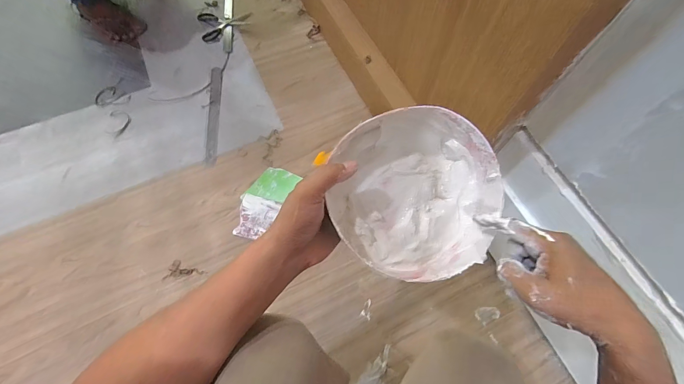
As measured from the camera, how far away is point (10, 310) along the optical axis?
0.675 meters

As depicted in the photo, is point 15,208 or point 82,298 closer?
point 82,298

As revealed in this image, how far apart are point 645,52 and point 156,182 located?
3.014ft

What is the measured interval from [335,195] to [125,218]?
0.650m

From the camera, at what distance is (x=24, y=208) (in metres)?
0.758

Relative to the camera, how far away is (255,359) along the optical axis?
302 millimetres

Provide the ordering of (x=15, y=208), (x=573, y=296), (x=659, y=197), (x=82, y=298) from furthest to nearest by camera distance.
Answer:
(x=15, y=208), (x=82, y=298), (x=659, y=197), (x=573, y=296)

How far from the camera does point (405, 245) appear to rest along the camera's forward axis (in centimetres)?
39.2

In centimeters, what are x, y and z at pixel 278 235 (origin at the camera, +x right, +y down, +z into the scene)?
(-6.3, 4.4, 31.8)

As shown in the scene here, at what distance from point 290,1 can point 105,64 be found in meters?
0.606

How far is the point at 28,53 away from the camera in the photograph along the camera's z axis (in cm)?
95.8

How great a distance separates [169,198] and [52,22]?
29.59 inches

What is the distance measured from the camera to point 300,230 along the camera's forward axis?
318 millimetres

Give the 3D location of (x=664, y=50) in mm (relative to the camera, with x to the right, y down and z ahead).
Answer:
(323, -142, 318)

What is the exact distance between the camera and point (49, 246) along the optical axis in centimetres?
73.2

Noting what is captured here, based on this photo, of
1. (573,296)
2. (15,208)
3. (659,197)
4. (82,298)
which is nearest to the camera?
(573,296)

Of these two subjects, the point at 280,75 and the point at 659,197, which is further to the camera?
the point at 280,75

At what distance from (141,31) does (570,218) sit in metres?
1.225

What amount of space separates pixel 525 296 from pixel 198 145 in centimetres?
80.8

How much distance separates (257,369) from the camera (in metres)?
0.299

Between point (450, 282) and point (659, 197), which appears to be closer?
point (659, 197)

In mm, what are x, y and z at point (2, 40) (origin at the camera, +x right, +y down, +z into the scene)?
(-1027, -458, 962)

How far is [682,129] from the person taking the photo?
335 mm
